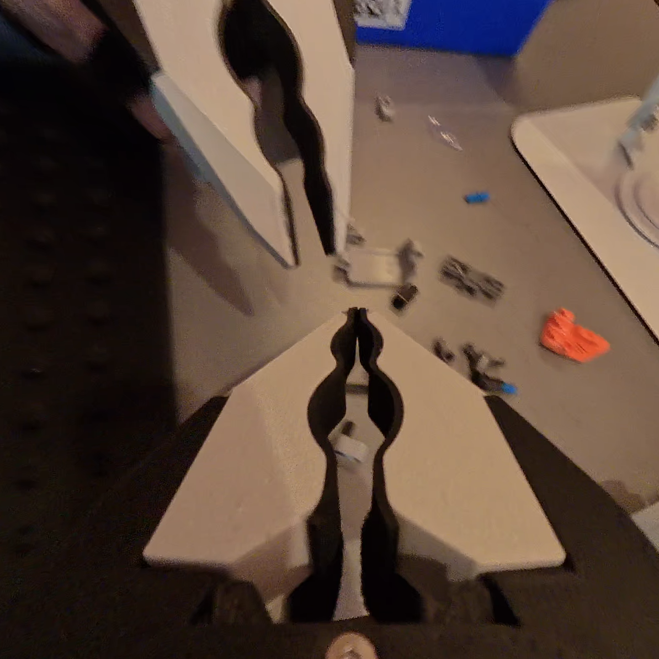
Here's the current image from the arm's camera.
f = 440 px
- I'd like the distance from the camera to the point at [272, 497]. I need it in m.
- around 0.072 m
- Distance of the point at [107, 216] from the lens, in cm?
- around 22.6 cm
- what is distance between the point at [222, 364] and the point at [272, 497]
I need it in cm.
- around 15.3 cm
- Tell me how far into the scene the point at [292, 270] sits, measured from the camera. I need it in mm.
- around 250 mm
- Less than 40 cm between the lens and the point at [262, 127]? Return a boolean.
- true
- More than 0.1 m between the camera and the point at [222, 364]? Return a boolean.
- true
